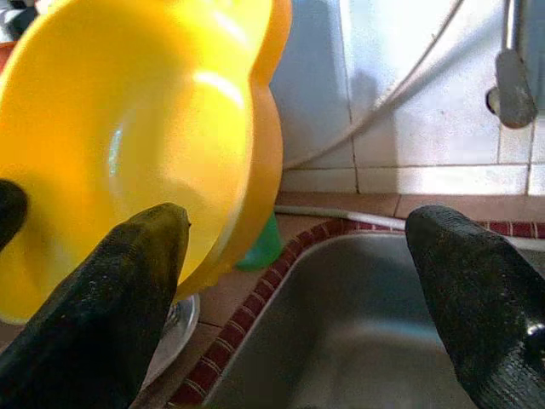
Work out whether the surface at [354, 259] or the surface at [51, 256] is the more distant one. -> surface at [354, 259]
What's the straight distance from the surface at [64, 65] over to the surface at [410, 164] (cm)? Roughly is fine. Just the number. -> 37
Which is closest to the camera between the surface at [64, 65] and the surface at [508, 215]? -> surface at [64, 65]
